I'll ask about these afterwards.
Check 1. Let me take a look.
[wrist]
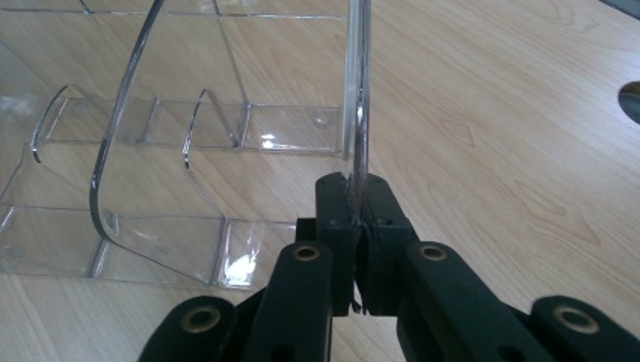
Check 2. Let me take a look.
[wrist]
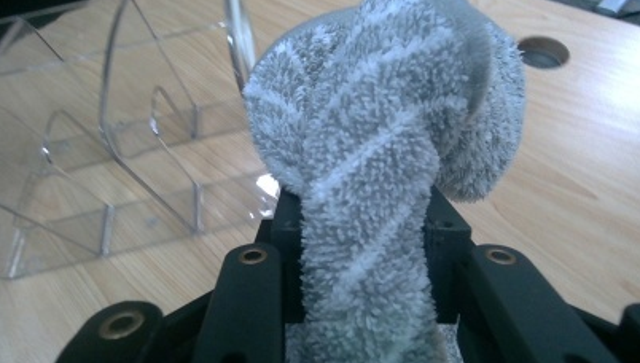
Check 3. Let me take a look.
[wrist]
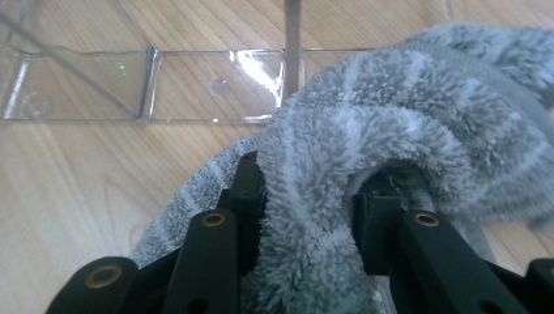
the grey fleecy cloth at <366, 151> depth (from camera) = 8.2 centimetres
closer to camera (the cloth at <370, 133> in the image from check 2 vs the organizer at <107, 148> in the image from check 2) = the cloth
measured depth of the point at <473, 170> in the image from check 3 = 8.7 centimetres
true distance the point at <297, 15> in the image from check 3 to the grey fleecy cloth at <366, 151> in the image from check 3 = 11.4 centimetres
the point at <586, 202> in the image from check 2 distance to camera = 25.6 centimetres
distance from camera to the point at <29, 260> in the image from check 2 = 28.9 centimetres
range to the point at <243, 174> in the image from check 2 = 30.7 centimetres
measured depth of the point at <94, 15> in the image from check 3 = 17.2 centimetres
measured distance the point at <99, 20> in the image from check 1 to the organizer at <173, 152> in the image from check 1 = 17.9 centimetres
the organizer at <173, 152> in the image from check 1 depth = 24.9 centimetres
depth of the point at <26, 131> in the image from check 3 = 15.2 centimetres
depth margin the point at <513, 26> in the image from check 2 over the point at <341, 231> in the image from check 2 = 29.1 centimetres
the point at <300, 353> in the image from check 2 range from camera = 7.9 centimetres
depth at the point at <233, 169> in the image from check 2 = 31.1 centimetres
